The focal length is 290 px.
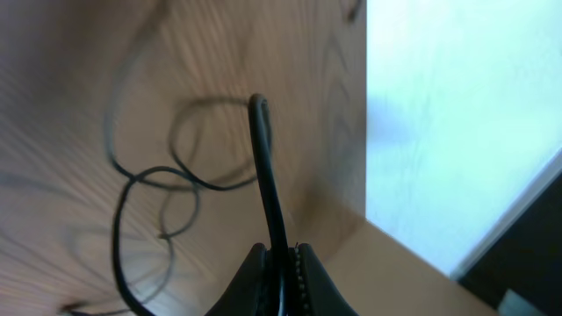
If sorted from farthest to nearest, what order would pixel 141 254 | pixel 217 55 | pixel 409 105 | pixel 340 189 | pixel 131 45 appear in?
1. pixel 340 189
2. pixel 409 105
3. pixel 141 254
4. pixel 217 55
5. pixel 131 45

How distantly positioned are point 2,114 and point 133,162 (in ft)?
0.420

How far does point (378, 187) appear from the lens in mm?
935

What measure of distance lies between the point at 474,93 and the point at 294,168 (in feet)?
1.159

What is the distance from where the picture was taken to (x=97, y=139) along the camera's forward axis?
0.304 metres

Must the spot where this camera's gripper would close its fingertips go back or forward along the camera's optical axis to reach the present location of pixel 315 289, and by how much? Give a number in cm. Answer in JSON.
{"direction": "back", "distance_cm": 3.1}

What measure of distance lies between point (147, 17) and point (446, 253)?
1.021 meters

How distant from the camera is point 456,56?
0.453 meters

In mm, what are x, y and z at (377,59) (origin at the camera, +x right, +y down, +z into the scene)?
(189, -200, 572)

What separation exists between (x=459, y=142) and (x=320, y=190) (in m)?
0.339

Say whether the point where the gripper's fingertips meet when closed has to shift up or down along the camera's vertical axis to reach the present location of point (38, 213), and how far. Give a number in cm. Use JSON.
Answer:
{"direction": "down", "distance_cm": 2.5}

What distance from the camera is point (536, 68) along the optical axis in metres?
0.387

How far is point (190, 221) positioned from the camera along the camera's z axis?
0.471 metres

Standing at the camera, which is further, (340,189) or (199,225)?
(340,189)

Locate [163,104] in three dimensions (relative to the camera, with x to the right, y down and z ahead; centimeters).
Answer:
(-14.1, -6.5, 33.7)

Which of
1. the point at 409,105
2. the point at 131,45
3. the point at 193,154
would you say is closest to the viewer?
the point at 131,45

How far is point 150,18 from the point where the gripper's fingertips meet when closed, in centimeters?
28.7

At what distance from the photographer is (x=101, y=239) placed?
36.9 centimetres

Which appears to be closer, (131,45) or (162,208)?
(131,45)

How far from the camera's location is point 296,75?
0.471 meters

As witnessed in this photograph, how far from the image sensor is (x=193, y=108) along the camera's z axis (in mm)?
368

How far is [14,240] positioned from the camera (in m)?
0.298

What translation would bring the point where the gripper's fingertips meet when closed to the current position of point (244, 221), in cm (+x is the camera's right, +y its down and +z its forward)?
(-7.7, 9.4, 48.5)

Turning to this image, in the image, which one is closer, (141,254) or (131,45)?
(131,45)

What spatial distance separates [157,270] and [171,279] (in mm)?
49

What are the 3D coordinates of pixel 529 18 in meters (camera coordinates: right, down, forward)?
(0.311, -0.176, 0.357)

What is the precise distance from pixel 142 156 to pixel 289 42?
10.27 inches
